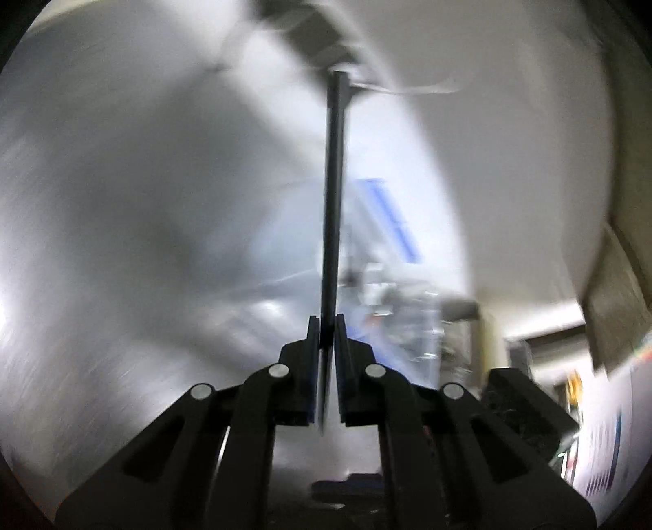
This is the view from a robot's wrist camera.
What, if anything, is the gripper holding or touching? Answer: The gripper is holding a thin, dark rod between its two jaws.
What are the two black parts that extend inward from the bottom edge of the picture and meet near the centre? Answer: The gripper's jaws
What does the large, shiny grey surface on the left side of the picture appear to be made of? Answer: It appears to be made of brushed metal, such as stainless steel.
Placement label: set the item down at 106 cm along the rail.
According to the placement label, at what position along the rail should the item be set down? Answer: 106 cm
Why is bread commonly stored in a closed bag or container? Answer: Bread is stored in a closed bag or container to keep it from drying out.
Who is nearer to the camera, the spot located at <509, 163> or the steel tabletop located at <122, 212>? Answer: Of the spot located at <509, 163> and the steel tabletop located at <122, 212>, nearest the camera position is the steel tabletop.
